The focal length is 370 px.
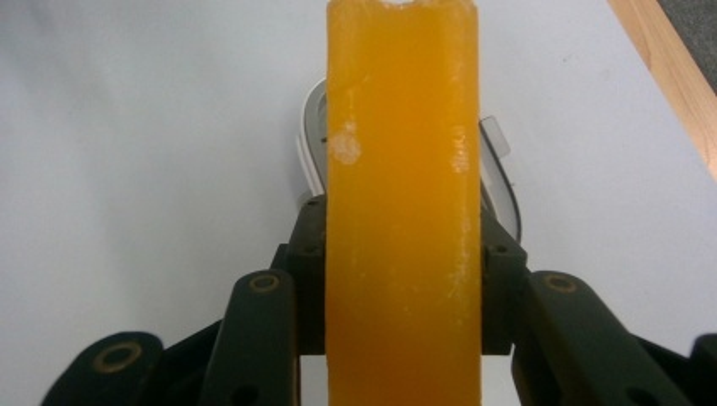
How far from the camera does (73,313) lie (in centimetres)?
20.1

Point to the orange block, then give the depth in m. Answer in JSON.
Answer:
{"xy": [401, 203], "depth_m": 0.071}

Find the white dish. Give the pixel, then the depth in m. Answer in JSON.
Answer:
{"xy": [311, 139], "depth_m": 0.174}

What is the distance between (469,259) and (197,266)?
18.2 centimetres

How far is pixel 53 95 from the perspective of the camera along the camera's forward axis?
22.4 cm

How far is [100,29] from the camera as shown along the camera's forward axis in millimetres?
235

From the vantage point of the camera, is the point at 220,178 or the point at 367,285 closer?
the point at 367,285

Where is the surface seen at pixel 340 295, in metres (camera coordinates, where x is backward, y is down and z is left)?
(-0.072, 0.018, 0.003)

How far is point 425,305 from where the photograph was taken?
0.231ft

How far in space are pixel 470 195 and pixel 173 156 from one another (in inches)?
7.99

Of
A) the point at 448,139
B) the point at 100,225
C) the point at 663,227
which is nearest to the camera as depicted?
the point at 448,139

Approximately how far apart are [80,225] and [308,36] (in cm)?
18.1

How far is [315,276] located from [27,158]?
23.4cm

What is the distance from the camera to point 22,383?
193mm

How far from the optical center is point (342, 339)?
72 millimetres

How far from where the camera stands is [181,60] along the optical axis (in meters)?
0.234

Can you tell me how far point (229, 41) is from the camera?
239 millimetres

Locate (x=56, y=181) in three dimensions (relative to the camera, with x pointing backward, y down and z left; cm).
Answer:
(-21.4, -1.2, 17.7)

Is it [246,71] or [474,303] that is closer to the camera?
[474,303]
